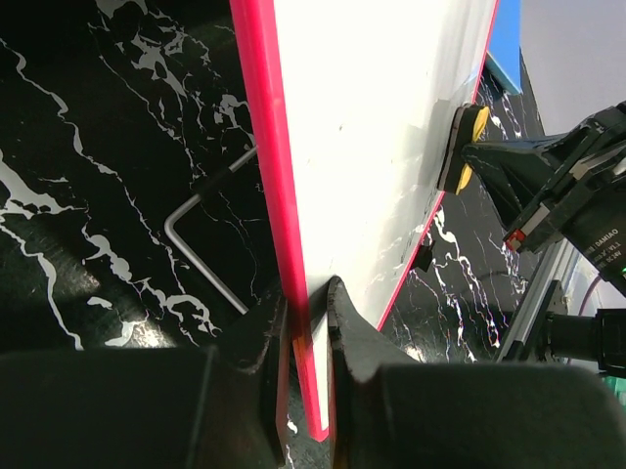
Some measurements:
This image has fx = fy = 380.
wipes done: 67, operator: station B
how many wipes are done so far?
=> 67 wipes are done.
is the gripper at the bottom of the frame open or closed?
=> It's mostly closed, pinching the edge of the board.
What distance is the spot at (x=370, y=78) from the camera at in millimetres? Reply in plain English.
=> The spot at (x=370, y=78) lies at roughly 135 millimetres from the camera.
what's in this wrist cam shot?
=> A gripper's dark fingers are on the edge of a white board with a red frame above a black marble-patterned surface, while another robot arm holds a black and yellow object against the board.
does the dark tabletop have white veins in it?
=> Yes, it has white marble-like veins running through it.
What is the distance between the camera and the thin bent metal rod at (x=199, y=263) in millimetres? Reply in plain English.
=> In camera coordinates, the thin bent metal rod at (x=199, y=263) has a depth of 227 millimetres.
